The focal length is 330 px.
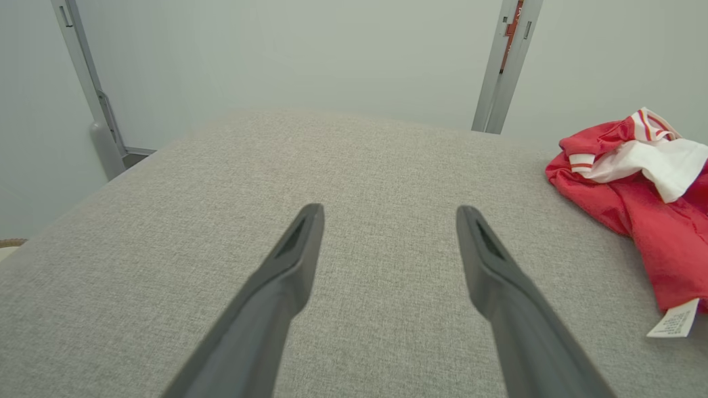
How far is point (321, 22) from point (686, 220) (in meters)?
0.730

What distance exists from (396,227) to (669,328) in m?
0.197

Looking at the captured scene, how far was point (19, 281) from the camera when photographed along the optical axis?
0.780ft

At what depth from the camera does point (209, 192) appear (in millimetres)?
317

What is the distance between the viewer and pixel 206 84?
87.4 centimetres

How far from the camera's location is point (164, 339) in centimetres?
20.3

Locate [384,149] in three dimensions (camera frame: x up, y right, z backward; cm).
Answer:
(6.0, 3.7, -39.6)

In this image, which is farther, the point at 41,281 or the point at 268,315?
the point at 41,281

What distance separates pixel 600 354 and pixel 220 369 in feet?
0.759

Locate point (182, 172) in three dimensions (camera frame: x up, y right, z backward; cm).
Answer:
(2.8, -17.7, -35.2)

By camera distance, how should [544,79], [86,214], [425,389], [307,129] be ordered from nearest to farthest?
1. [425,389]
2. [86,214]
3. [307,129]
4. [544,79]

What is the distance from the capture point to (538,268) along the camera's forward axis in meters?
0.243

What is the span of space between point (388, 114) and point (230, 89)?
41.2cm

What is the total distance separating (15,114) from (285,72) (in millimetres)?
504

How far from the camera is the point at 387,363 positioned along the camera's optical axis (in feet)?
0.630

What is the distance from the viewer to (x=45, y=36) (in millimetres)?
574

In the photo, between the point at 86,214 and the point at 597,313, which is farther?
the point at 86,214

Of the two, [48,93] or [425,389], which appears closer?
[425,389]

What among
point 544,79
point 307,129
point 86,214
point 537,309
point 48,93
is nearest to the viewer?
point 537,309

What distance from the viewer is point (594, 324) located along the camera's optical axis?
0.676 feet

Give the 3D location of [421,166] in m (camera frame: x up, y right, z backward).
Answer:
(0.037, 0.076, -0.362)

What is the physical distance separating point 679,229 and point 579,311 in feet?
0.358

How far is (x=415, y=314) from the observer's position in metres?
0.214
